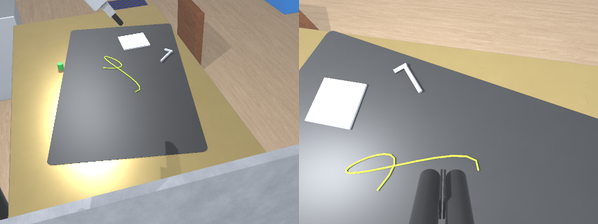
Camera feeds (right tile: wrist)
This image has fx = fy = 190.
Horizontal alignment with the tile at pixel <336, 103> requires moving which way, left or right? left
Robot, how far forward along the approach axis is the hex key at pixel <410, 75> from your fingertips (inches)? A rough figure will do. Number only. 11
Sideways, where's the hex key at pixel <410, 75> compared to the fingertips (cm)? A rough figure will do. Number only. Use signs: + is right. -7
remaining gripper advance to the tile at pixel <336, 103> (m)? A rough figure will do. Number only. 0.26
